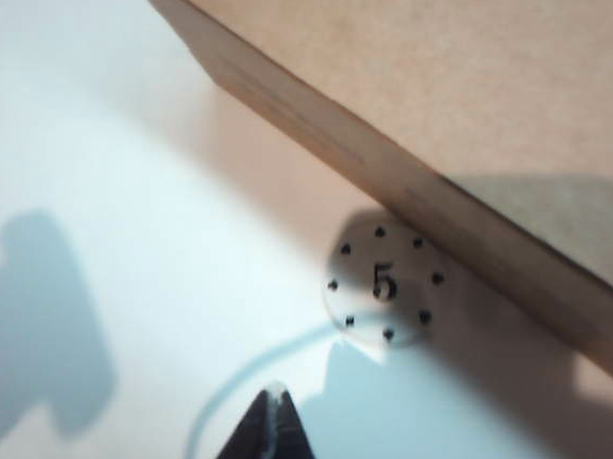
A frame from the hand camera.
(1) Report the rectangular box at x=442, y=75's offset above or below the gripper's aim line in the tool frame.
[A] 54 mm down
[B] 54 mm up
Solution: B
(2) Advance the TCP 68 mm along its approach direction: would it remain short of the rectangular box at x=442, y=75?
[A] No
[B] Yes
Solution: A
(3) What is the lateral distance, with direction, from the gripper tips to the rectangular box at x=442, y=75?
[A] 32 mm left
[B] 32 mm right
Solution: B
